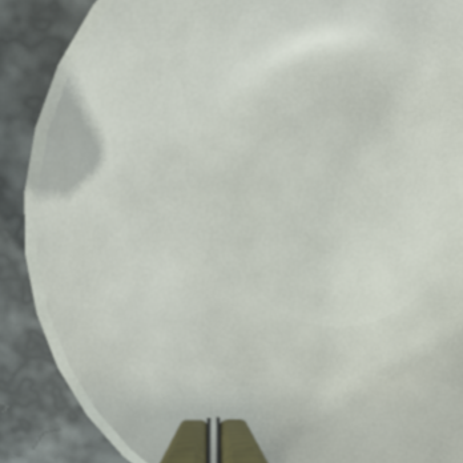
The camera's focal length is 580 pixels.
Operator: What planar move lines the claw up with the bowl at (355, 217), no forward motion?
A) right by 1.8 inches / down by 1.2 inches
B) left by 1.8 inches / up by 1.2 inches
C) right by 1.8 inches / up by 1.2 inches
D) left by 1.8 inches / down by 1.2 inches
Robot: C)
Operator: Could you tell me the side and height adjustment to line the gripper up with the spot at (369, 117)?
A) left by 1.9 inches / down by 2.5 inches
B) right by 1.9 inches / up by 2.5 inches
C) right by 1.9 inches / down by 2.5 inches
D) left by 1.9 inches / up by 2.5 inches
Robot: B)
Operator: Still short of the bowl after the jaws advance 6 inches straight ahead?
A) Yes
B) No
Robot: B)
